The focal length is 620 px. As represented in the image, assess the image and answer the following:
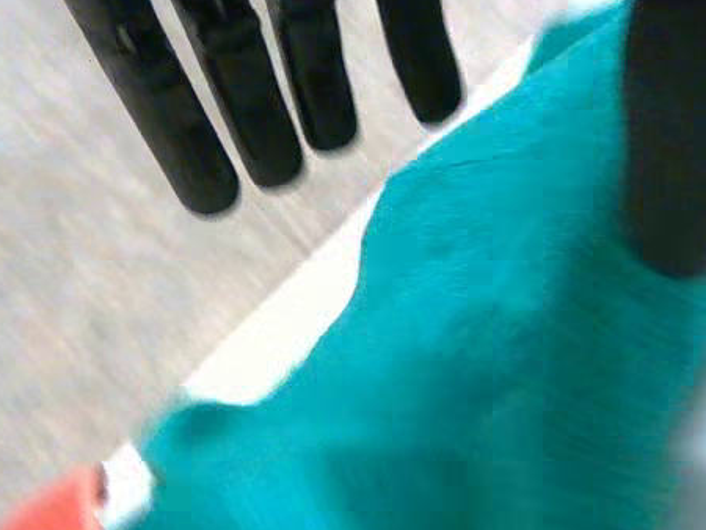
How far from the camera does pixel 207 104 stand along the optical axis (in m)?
0.645

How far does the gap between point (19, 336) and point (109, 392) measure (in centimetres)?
9.4

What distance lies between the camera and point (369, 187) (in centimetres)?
70.6

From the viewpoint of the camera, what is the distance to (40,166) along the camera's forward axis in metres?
0.584

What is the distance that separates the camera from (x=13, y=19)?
575mm

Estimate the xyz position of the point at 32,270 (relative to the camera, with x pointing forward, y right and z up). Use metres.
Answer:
(0.582, -0.293, -0.004)

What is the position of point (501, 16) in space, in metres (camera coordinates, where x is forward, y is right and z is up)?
(0.777, 0.193, 0.324)

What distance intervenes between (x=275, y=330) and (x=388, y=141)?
289 millimetres

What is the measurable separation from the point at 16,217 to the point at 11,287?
0.211ft

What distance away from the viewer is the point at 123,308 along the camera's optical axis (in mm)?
611

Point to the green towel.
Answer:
[485,392]

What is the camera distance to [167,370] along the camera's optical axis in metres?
0.626

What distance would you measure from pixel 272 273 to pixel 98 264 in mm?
169

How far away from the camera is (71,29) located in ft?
1.939

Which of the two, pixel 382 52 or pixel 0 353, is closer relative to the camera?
pixel 0 353

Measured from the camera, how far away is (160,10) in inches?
24.39

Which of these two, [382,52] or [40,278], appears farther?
[382,52]
